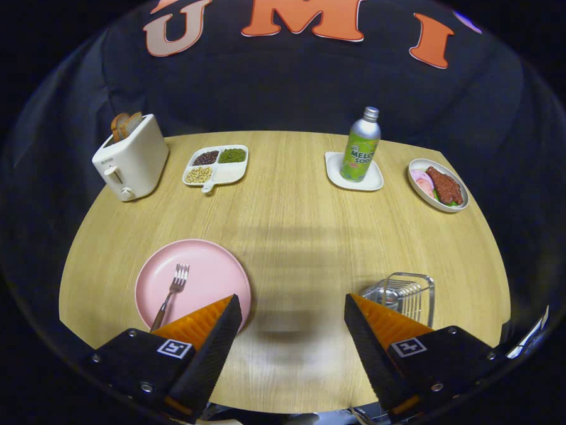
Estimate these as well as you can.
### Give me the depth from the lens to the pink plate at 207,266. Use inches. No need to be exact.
13 in

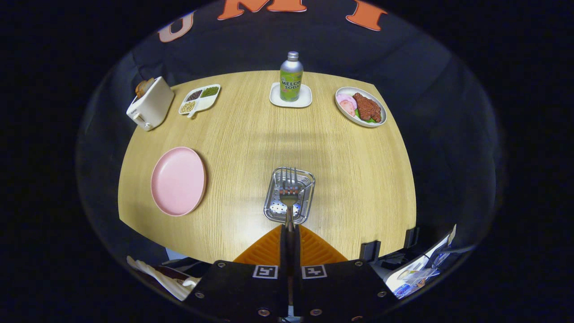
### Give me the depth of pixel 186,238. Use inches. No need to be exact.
10 in

